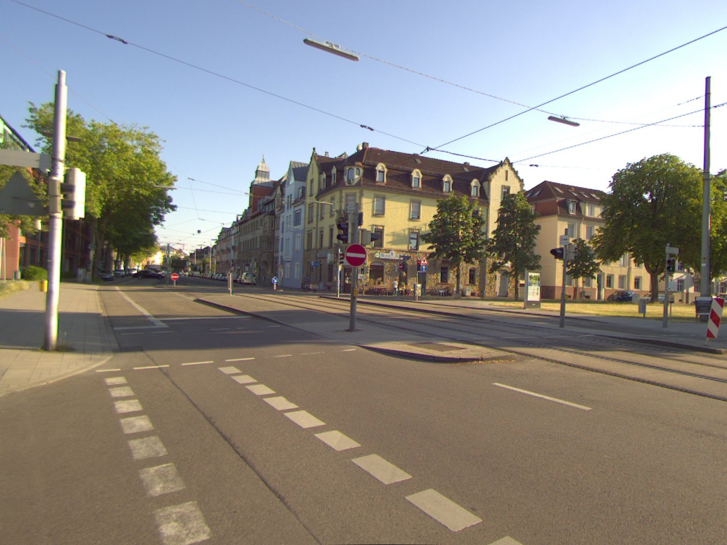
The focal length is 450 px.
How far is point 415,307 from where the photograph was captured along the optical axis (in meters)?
21.4

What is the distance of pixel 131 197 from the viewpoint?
51.2 metres

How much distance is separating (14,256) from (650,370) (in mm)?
47976

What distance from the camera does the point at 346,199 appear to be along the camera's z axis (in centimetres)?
5020

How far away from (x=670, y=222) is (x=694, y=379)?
4603cm

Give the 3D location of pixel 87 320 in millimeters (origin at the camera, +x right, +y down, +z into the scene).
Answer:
(-7162, 1205, 12035)

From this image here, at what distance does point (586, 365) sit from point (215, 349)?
21.7ft

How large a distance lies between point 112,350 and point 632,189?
54.2 m

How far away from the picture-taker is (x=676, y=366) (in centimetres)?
777

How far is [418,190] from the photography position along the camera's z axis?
51934 millimetres

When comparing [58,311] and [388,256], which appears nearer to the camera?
[58,311]

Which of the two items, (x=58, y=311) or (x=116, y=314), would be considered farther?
(x=116, y=314)

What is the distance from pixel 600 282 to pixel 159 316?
65.1 metres

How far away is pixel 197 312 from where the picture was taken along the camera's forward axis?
15501mm

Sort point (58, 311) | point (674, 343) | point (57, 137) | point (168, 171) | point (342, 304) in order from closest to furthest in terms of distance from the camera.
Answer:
point (57, 137) → point (674, 343) → point (58, 311) → point (342, 304) → point (168, 171)

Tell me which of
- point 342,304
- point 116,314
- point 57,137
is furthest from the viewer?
point 342,304

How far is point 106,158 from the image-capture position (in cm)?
4333

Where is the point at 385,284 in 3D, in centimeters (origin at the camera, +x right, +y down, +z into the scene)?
(246, 134, 4975)

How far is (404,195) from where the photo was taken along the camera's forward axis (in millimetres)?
51628

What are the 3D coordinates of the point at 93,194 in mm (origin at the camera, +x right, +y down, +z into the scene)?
(-25768, -7173, 44368)

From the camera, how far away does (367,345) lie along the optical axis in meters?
9.11

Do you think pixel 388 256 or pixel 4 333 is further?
pixel 388 256

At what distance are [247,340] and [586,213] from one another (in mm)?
64347
